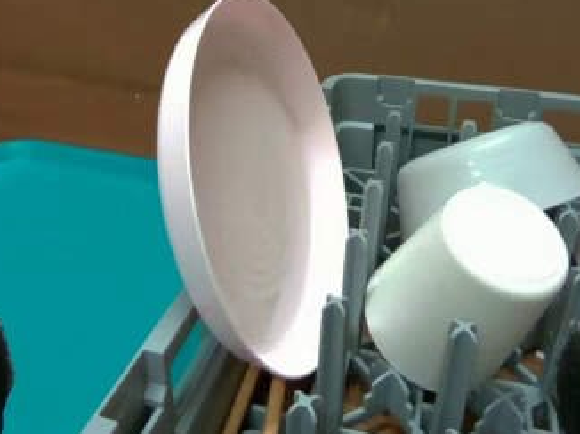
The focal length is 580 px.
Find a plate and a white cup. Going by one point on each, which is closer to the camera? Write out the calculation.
Plate: pixel (253, 189), depth ≈ 30.2 cm
White cup: pixel (477, 269), depth ≈ 22.9 cm
Comparison: 22.9 < 30.2
Answer: white cup
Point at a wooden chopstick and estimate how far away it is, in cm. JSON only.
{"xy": [241, 404], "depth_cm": 26.7}
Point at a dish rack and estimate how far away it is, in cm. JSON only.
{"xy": [157, 420], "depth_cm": 20.4}
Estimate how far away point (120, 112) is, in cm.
66.9
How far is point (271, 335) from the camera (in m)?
0.268
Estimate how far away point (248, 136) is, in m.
0.307
